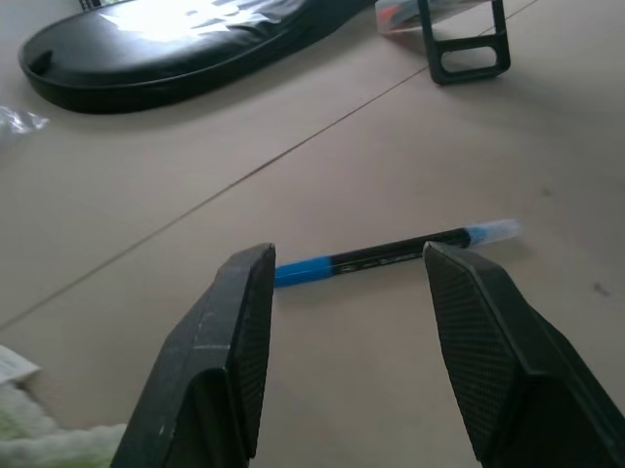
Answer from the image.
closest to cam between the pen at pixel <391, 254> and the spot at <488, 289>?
the spot at <488, 289>
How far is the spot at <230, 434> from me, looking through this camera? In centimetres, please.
6.4 centimetres
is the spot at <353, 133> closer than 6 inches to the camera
no
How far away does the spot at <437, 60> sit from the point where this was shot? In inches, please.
13.1 inches
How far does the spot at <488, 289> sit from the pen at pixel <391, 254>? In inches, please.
5.1 inches
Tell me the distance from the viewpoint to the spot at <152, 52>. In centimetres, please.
32.7 centimetres
